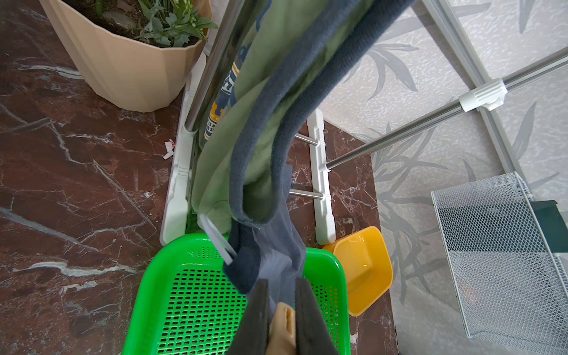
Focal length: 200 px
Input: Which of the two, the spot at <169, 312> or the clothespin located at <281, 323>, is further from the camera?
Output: spot at <169, 312>
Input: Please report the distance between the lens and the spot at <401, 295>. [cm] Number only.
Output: 69.7
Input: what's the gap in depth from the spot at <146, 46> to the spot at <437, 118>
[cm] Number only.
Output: 12.5
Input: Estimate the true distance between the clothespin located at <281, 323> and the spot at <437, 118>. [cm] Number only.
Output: 42.9
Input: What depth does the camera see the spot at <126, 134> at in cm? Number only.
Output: 35.7
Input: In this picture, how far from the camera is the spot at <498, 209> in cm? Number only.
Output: 48.4
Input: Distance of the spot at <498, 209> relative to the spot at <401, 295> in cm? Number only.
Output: 39.4
